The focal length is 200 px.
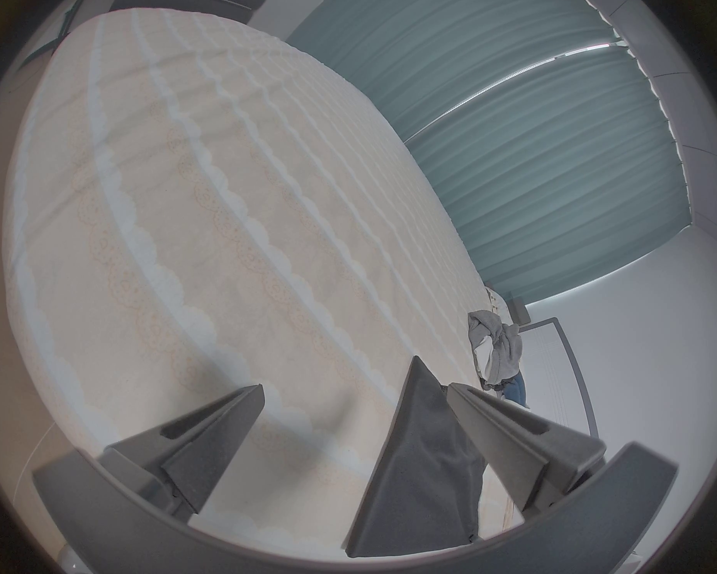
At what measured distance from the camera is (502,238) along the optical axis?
1.364 metres

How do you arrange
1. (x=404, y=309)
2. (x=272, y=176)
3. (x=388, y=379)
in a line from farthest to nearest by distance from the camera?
(x=404, y=309) > (x=388, y=379) > (x=272, y=176)

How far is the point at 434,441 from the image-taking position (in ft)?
0.640

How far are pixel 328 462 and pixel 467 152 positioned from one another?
1.718m

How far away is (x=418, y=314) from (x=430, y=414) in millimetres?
144

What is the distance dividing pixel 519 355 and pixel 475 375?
194 mm

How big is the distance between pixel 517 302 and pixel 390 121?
1829 millimetres

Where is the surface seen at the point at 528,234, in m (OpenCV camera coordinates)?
(1.325, -0.411, 1.251)

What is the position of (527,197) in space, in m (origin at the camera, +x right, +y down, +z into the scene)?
(1.236, -0.661, 1.130)

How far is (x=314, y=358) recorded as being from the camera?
0.472 ft

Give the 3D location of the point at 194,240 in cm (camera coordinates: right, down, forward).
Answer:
(-10.4, -3.0, 10.3)

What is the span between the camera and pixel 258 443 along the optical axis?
0.295 feet

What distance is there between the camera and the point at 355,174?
31.3 cm

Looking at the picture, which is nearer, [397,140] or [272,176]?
[272,176]

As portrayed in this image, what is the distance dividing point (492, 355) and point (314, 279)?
531 mm

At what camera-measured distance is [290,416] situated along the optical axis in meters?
0.112

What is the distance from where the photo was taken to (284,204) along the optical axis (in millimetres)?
174

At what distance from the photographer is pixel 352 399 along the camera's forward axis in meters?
0.155

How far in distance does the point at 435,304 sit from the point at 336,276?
0.254 metres

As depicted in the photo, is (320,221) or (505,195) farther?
(505,195)

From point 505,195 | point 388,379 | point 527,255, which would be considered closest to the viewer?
point 388,379

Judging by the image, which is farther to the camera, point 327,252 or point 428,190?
point 428,190

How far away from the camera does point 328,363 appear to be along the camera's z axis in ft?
0.497
